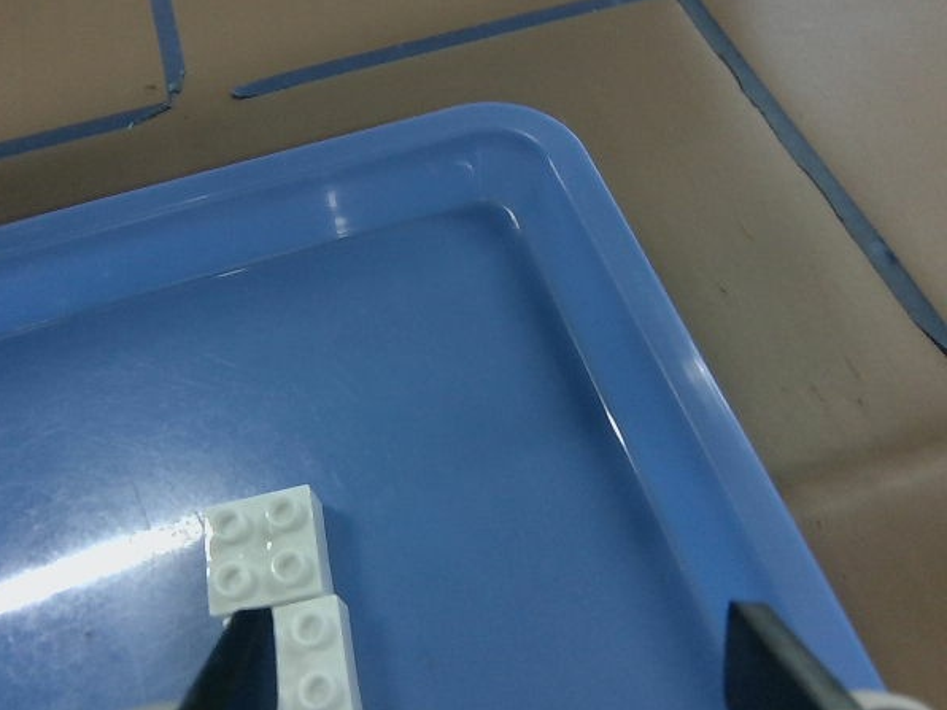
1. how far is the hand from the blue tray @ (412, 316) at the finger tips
I'd put it at 13.3 cm.
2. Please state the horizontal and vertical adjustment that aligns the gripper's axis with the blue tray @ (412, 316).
It's 2.3 cm left and 5.9 cm up in the gripper's frame.
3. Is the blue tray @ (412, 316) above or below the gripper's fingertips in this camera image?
The blue tray @ (412, 316) appears above the gripper's fingertips in the camera image.
